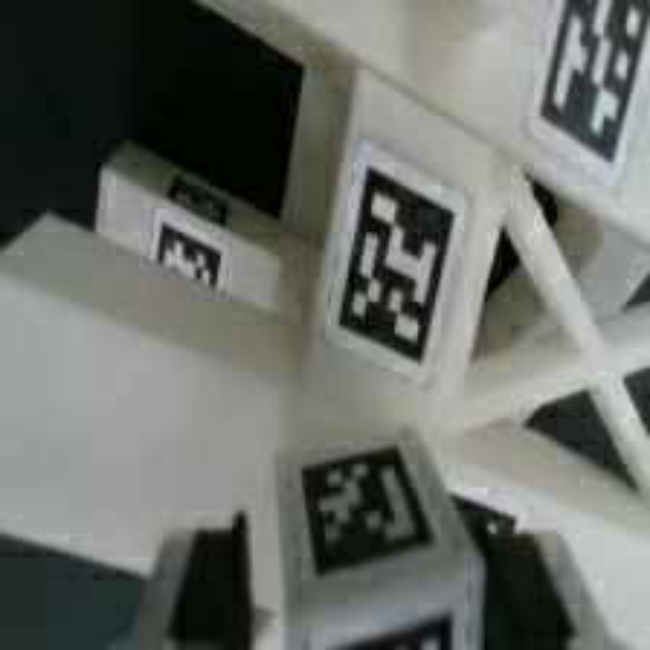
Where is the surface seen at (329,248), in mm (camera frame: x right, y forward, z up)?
(0, 96, 8)

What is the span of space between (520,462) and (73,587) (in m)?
0.193

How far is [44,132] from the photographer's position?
17.3 cm

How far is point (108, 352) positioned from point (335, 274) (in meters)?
0.045

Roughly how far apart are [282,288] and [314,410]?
0.063 m

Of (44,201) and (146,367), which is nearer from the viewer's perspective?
(146,367)

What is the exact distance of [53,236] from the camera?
3.83 inches

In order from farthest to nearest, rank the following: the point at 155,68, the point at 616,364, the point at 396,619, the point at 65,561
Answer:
the point at 65,561, the point at 155,68, the point at 616,364, the point at 396,619

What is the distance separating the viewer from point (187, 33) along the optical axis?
0.571 feet

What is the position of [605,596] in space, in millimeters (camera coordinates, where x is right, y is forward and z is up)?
(71, 119, -40)

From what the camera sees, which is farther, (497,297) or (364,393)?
(497,297)

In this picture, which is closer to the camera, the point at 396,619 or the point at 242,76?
the point at 396,619

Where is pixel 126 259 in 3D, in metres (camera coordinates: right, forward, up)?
(-0.046, 0.103, 0.008)

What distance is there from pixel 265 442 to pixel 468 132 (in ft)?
0.183

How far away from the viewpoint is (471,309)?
0.336ft

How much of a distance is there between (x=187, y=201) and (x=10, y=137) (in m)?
0.073

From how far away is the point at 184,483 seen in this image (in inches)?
3.72

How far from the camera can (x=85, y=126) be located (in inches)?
6.90

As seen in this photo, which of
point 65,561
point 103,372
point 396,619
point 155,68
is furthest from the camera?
point 65,561

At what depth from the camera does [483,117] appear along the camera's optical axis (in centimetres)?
9.5

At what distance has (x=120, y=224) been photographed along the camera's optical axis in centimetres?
15.0

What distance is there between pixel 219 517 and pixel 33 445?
3.6 centimetres

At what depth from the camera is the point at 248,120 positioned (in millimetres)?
182
